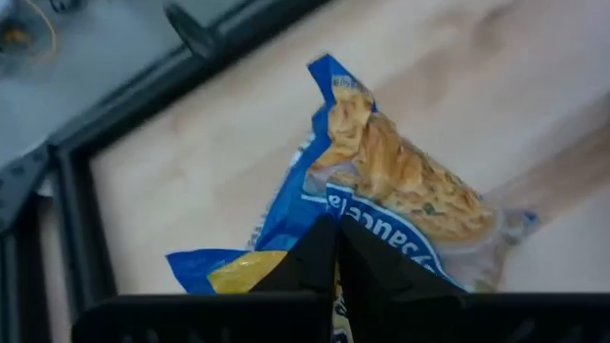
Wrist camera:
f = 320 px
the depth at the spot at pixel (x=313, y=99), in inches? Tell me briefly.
About 10.0 in.

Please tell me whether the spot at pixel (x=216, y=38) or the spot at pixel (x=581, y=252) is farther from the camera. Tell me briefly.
The spot at pixel (x=216, y=38) is further away.

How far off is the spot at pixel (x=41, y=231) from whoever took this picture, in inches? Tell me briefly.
10.8 in or so.

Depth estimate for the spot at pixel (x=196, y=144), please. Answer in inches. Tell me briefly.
Estimated at 10.9 in.

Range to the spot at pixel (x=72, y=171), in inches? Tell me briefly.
I'd say 10.8 in.

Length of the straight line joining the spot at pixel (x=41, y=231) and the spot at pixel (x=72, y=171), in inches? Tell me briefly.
Roughly 2.4 in in a straight line.

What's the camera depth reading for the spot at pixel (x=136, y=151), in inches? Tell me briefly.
Looks like 11.5 in.

